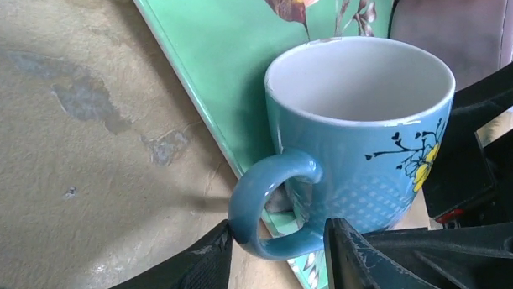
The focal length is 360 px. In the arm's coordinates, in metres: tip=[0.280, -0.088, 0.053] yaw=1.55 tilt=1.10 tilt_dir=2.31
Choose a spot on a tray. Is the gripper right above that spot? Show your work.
Tray: at (220, 37)
Where the gripper would land: (211, 207)
Error right in the picture ~ 0.001 m
Error up in the picture ~ 0.078 m
Picture right, in the arm's axes = (cos(yaw), sin(yaw)) = (cos(1.55), sin(1.55)) = (0.021, 1.000)
Picture up, in the arm's axes = (-sin(yaw), cos(yaw)) = (-1.000, 0.021)
Move = error right * picture right + error up * picture up = 0.001 * (0.021, 1.000) + 0.078 * (-1.000, 0.021) = (-0.078, 0.003) m
New position = tip + move = (0.280, -0.088) + (-0.078, 0.003) = (0.202, -0.085) m
Length of the move = sqrt((-0.078)**2 + 0.003**2) = 0.078 m
Lined up (within 0.02 m)? 0.078 >= 0.02, so no
